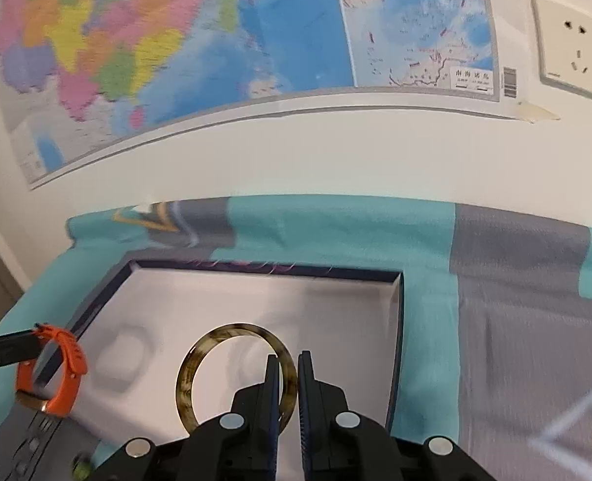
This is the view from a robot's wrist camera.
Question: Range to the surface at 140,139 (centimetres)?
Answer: I'd estimate 36.0 centimetres.

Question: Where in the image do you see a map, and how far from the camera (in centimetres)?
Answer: 186,48, 26.9 centimetres

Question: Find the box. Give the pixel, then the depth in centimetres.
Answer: 333,302, 24.6 centimetres

